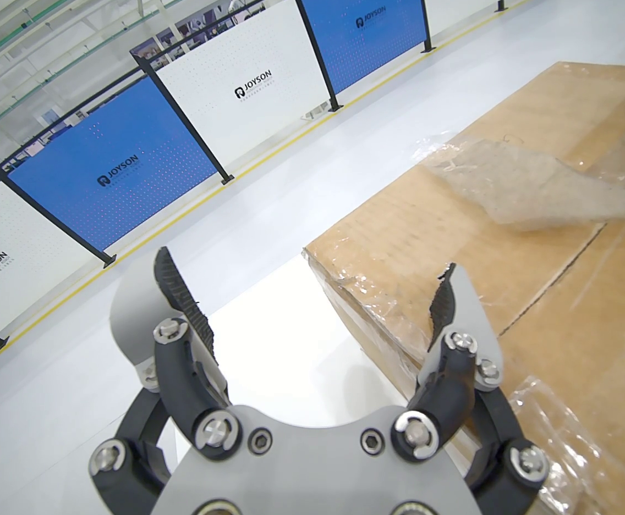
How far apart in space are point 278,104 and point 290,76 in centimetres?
27.2

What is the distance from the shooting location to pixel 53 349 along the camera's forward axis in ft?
6.203

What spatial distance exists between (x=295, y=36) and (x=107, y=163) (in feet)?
6.537

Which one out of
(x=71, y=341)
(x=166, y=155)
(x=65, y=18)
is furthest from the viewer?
(x=65, y=18)

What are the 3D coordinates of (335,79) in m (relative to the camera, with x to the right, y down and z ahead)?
(0.233, -1.826, 2.650)

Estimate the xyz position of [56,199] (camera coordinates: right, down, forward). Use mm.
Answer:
(-2136, -483, 2101)

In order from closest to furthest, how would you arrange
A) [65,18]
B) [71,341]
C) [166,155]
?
[71,341]
[166,155]
[65,18]

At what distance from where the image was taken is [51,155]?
1.959m

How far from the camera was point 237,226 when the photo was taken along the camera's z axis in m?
1.952

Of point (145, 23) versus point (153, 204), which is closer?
point (153, 204)

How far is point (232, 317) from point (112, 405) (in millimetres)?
1435

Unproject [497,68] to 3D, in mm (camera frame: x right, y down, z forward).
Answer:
(1546, -1584, 2061)

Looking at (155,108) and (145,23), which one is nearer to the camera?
(155,108)

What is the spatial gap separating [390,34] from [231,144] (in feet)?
6.781

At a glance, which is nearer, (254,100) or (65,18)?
(254,100)

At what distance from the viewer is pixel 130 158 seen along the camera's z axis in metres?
2.210

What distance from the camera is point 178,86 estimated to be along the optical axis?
212.6 cm

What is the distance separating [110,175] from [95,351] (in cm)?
145.4

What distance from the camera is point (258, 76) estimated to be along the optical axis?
2339 millimetres

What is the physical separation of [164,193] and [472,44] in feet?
11.480

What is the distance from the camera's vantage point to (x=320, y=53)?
2.476m

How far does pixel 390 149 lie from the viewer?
6.018 feet

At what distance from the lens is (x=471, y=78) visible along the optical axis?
2.099 meters
